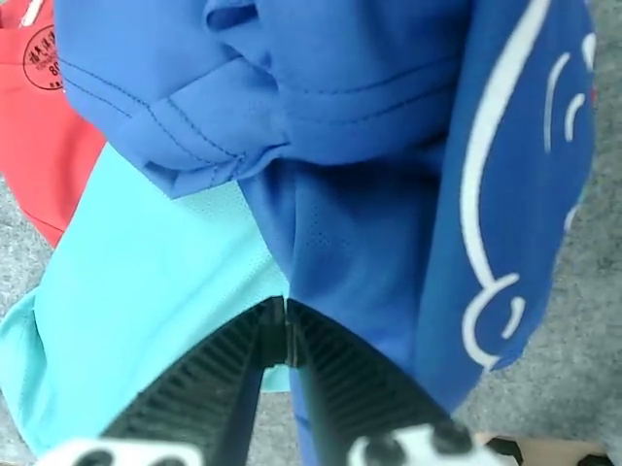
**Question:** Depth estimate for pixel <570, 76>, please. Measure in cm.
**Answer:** 9.6 cm

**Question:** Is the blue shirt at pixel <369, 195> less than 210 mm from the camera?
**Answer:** Yes

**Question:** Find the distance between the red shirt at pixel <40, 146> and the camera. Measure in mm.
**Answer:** 192 mm

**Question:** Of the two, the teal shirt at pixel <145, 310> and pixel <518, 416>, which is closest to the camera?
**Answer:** The teal shirt at pixel <145, 310>

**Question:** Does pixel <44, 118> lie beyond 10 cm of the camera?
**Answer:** Yes

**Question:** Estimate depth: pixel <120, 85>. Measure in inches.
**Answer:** 5.9 in

